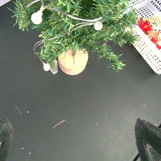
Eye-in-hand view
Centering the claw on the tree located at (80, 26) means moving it 0.7 cm right and 5.8 cm up.
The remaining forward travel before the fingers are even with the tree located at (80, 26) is 16.1 cm.
